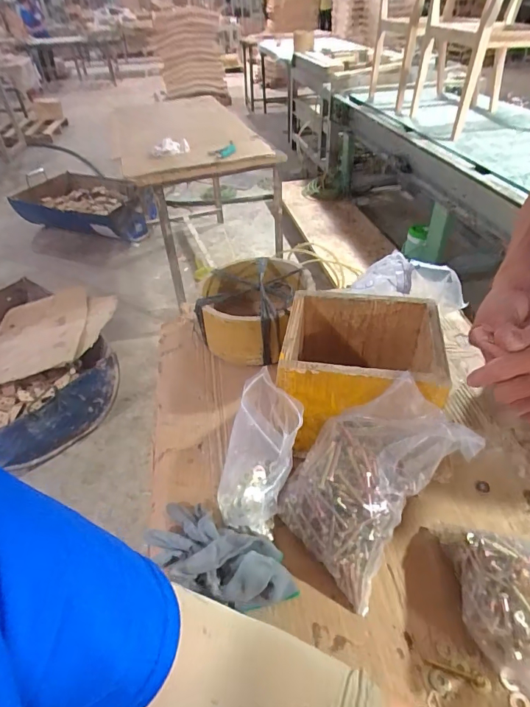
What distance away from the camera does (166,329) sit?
88.1cm

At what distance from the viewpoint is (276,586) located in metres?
0.465

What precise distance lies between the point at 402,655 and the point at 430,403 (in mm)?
270

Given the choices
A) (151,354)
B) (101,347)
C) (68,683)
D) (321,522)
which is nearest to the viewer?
(68,683)

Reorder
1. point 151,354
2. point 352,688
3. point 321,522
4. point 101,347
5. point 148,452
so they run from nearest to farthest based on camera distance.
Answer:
point 352,688, point 321,522, point 148,452, point 101,347, point 151,354

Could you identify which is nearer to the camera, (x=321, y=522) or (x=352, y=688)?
(x=352, y=688)

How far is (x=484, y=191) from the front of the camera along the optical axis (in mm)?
1949

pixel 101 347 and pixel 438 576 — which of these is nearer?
pixel 438 576

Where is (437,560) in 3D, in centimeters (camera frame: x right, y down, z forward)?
(21.3, 25.6, 51.6)

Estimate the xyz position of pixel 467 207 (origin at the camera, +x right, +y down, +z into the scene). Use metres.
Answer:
(1.029, -0.744, 2.130)

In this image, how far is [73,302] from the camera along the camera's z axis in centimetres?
206.8

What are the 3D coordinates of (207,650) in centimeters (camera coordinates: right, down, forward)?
(-3.7, 19.2, 27.0)

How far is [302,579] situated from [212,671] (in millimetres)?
246

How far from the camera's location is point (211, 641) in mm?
272

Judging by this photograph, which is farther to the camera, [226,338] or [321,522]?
[226,338]

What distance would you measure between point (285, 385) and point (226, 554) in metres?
0.213

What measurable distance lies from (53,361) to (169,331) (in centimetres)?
116.9

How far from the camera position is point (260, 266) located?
0.864m

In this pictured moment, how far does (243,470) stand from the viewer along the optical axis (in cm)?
58.0

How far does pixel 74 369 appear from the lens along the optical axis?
184.7cm

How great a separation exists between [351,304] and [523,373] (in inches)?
10.11

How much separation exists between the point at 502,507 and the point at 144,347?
187.4cm

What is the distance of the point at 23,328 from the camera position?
2020 millimetres
